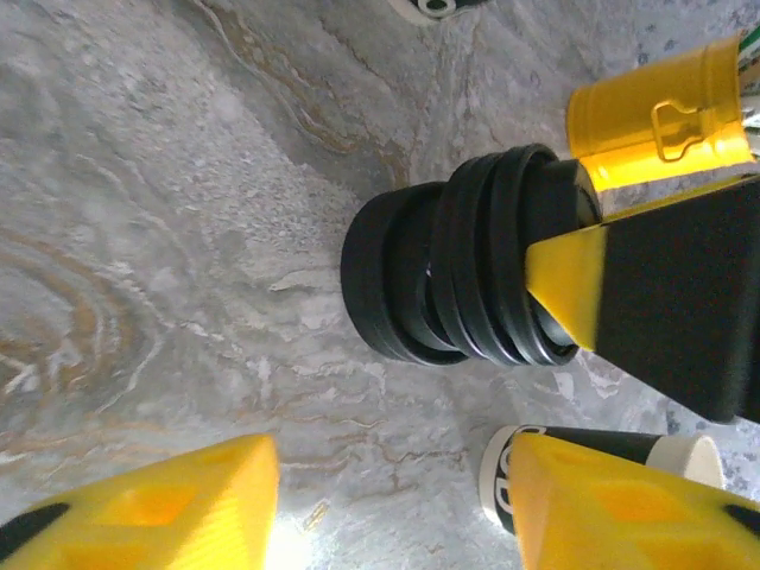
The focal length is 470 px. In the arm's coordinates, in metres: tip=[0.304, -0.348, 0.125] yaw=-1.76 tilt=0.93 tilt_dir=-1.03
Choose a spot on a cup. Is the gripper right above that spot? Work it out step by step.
Cup: pixel (690, 457)
Going straight down, the gripper lands at: (188, 408)
Gap right in the image ≈ 0.186 m
Gap up in the image ≈ -0.031 m
Image right, in the arm's axes = (cos(yaw), sin(yaw)) = (cos(-1.76), sin(-1.76)) = (-0.188, -0.982)
Image up, in the arm's axes = (-sin(yaw), cos(yaw)) = (0.982, -0.188)
Move = gap right · image right + gap up · image up = 0.186 · (-0.188, -0.982) + (-0.031) · (0.982, -0.188) = (-0.065, -0.177) m
Target = tip + move = (0.304, -0.348) + (-0.065, -0.177) = (0.239, -0.525) m
Distance to move = √((-0.065)² + (-0.177)²) = 0.189 m
Lined up (within 0.02 m)? 0.189 ≥ 0.02, so no
